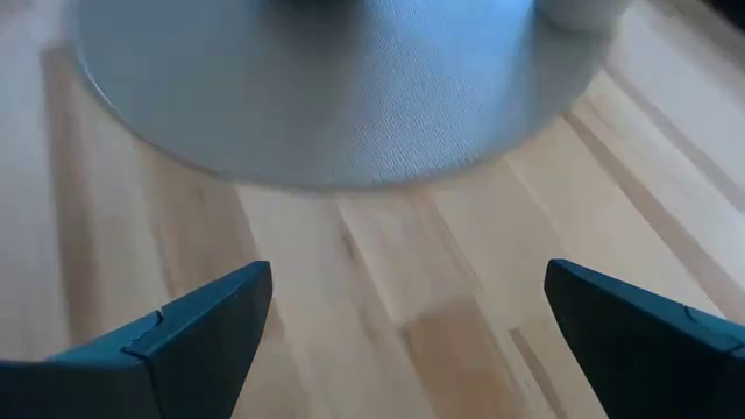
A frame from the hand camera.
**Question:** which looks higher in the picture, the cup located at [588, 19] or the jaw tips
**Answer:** the cup located at [588, 19]

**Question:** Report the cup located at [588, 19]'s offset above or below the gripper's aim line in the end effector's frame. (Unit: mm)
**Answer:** up 85 millimetres

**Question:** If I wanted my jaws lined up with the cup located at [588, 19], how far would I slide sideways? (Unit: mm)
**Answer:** right 115 millimetres

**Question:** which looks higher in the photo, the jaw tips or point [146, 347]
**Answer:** the jaw tips

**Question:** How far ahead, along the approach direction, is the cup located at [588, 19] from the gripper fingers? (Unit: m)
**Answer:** 0.158 metres

